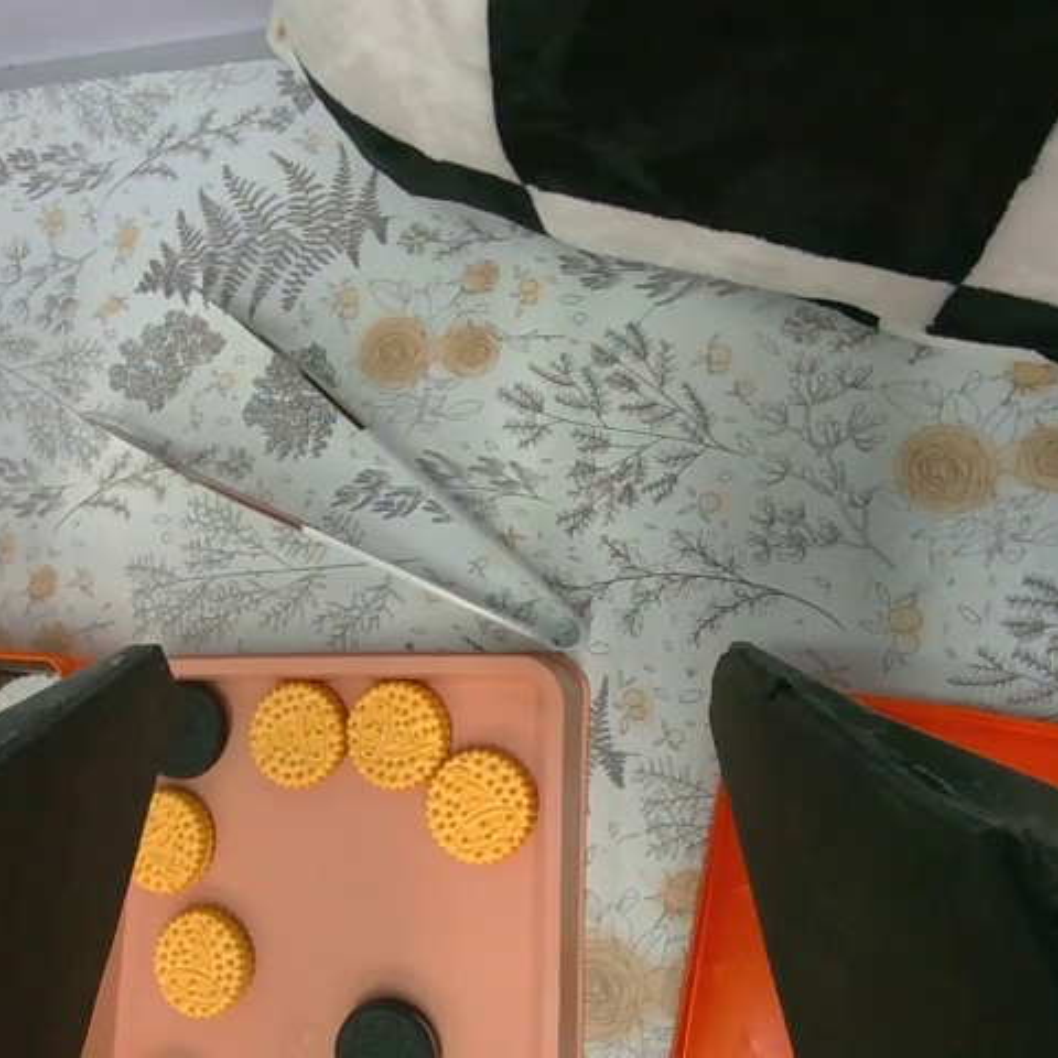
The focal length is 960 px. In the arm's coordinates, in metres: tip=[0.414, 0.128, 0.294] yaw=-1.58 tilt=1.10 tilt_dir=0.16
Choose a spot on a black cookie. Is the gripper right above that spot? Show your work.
Black cookie: pixel (201, 717)
Where the gripper would land: (653, 703)
Error right in the image ≈ -0.208 m
Error up in the image ≈ -0.004 m
Image right, in the arm's axes = (cos(yaw), sin(yaw)) = (cos(-1.58), sin(-1.58)) = (-0.009, -1.000)
Image up, in the arm's axes = (-sin(yaw), cos(yaw)) = (1.000, -0.009)
Move = error right × image right + error up × image up = -0.208 × (-0.009, -1.000) + (-0.004) × (1.000, -0.009) = (-0.002, 0.208) m
Goal = tip + move = (0.414, 0.128) + (-0.002, 0.208) = (0.412, 0.336) m
Distance to move = √((-0.002)² + 0.208²) = 0.208 m
Lined up (within 0.02 m)? 0.208 ≥ 0.02, so no
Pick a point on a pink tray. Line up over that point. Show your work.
Pink tray: pixel (375, 920)
Where the gripper would land: (653, 703)
Error right in the image ≈ -0.124 m
Error up in the image ≈ -0.094 m
Image right, in the arm's axes = (cos(yaw), sin(yaw)) = (cos(-1.58), sin(-1.58)) = (-0.009, -1.000)
Image up, in the arm's axes = (-sin(yaw), cos(yaw)) = (1.000, -0.009)
Move = error right × image right + error up × image up = -0.124 × (-0.009, -1.000) + (-0.094) × (1.000, -0.009) = (-0.093, 0.125) m
Goal = tip + move = (0.414, 0.128) + (-0.093, 0.125) = (0.321, 0.253) m
Distance to move = √((-0.093)² + 0.125²) = 0.156 m
Lined up before moving (within 0.02 m)? 0.156 ≥ 0.02, so no
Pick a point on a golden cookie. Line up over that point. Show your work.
Golden cookie: pixel (395, 717)
Where the gripper would land: (653, 703)
Error right in the image ≈ -0.110 m
Error up in the image ≈ -0.005 m
Image right, in the arm's axes = (cos(yaw), sin(yaw)) = (cos(-1.58), sin(-1.58)) = (-0.009, -1.000)
Image up, in the arm's axes = (-sin(yaw), cos(yaw)) = (1.000, -0.009)
Move = error right × image right + error up × image up = -0.110 × (-0.009, -1.000) + (-0.005) × (1.000, -0.009) = (-0.004, 0.110) m
Goal = tip + move = (0.414, 0.128) + (-0.004, 0.110) = (0.410, 0.238) m
Distance to move = √((-0.004)² + 0.110²) = 0.110 m
Lined up before moving (within 0.02 m)? 0.110 ≥ 0.02, so no
